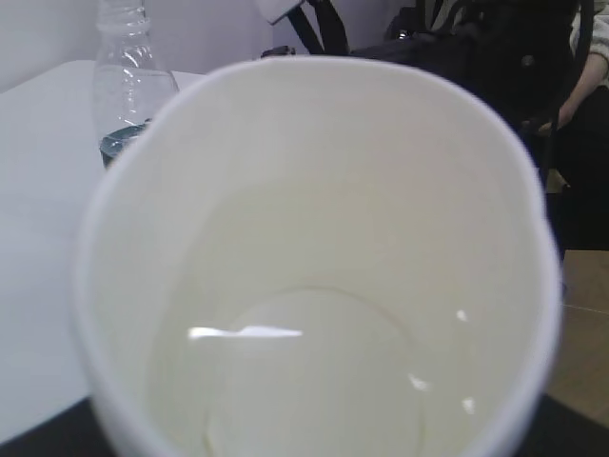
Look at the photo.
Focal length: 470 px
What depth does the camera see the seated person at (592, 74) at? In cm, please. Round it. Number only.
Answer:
102
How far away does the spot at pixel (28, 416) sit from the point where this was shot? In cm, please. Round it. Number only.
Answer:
25
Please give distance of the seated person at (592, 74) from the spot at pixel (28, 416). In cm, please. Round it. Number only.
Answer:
116
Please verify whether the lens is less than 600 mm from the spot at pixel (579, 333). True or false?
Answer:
false
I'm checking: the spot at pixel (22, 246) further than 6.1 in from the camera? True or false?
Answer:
true
